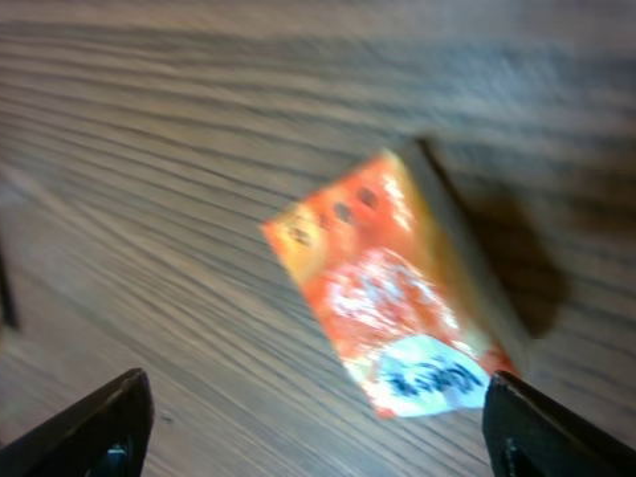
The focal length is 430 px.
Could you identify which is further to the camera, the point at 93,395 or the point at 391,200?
the point at 391,200

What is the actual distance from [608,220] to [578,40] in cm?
4.5

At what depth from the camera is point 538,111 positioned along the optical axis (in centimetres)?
10.8

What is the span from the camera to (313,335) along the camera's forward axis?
17.4 centimetres

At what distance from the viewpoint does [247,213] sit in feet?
0.550

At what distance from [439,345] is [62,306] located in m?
0.251

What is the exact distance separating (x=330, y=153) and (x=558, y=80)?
6.7cm

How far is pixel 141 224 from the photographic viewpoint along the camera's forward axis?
0.202 metres

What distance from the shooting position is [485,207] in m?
0.123

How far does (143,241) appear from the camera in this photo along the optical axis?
20.6 cm

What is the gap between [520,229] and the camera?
0.121m

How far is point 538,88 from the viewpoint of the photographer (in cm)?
10.6

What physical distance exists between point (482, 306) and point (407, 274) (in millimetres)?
23

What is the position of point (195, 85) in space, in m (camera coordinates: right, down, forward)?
(-0.045, -0.056, 0.157)

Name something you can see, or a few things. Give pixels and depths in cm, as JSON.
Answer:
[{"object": "orange box", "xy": [392, 298], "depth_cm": 11.4}]

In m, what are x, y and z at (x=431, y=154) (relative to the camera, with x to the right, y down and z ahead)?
(0.033, -0.024, 0.125)

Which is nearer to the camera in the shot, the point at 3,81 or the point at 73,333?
the point at 3,81

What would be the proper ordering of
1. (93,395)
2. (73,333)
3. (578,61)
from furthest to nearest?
(73,333)
(578,61)
(93,395)
